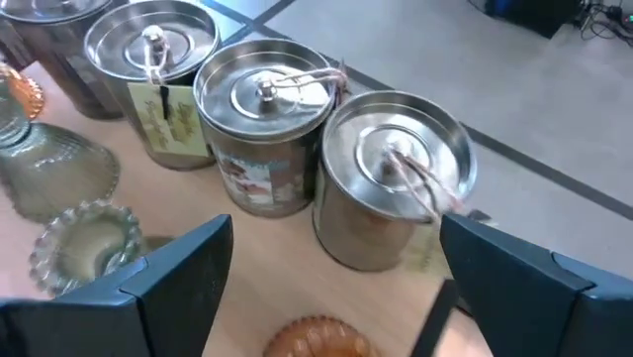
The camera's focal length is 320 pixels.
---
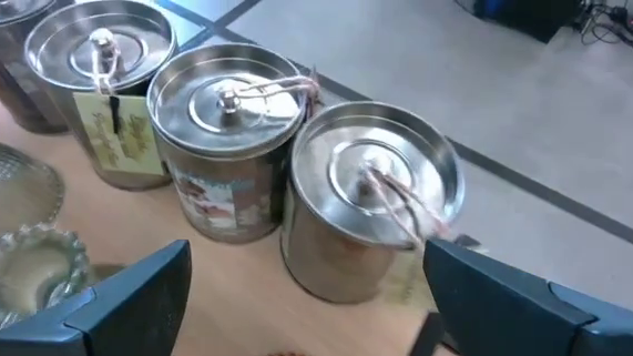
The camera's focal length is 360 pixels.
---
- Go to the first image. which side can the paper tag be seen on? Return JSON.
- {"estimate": "left"}
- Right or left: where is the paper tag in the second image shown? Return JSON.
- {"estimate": "left"}
